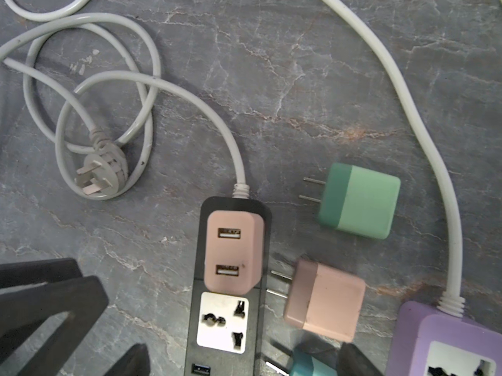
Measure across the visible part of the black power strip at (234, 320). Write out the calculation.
True span ≈ 5.2 cm
Edge pixels: (189, 316), (263, 324)
Span in the image = sqrt((263 - 189)^2 + (324 - 316)^2) = 74 px
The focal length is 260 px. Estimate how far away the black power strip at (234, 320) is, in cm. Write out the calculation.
Distance from the camera = focal length * true span / span in the image = 260 * 5.2 / 74 = 18.3 cm
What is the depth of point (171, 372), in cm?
21.4
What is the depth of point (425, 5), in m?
0.201
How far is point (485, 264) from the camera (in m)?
0.177
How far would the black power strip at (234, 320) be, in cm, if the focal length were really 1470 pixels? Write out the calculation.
Distance from the camera = focal length * true span / span in the image = 1470 * 5.2 / 74 = 103.3 cm
